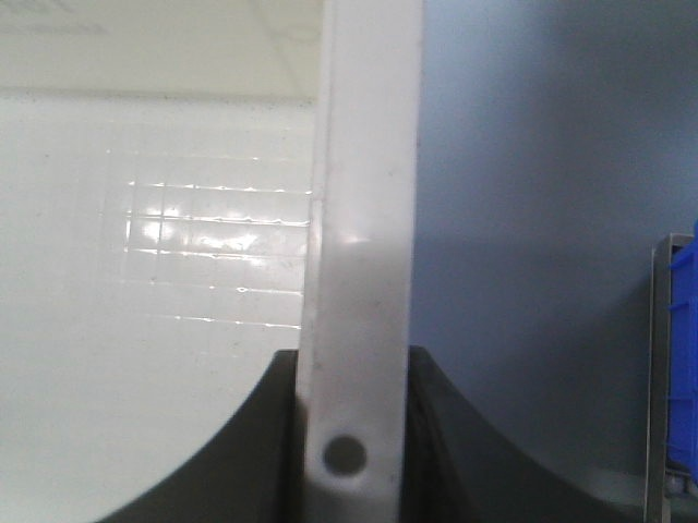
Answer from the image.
### Camera distance of the point at column 313, row 496?
Roughly 77 millimetres.

### does the point at column 512, row 389 sit closer to the lens than the point at column 344, row 450 does
Return a boolean.
False

### What distance is the point at column 425, row 438 from the camera at?
Roughly 97 millimetres.

### Compute the depth of the point at column 55, row 316 in camera coordinates.
Roughly 329 millimetres.

### how far away is the point at column 91, row 135 from the camera in this shot
Roughly 351 millimetres.

### What distance separates the point at column 76, row 372 from the camera?
Roughly 319 millimetres.

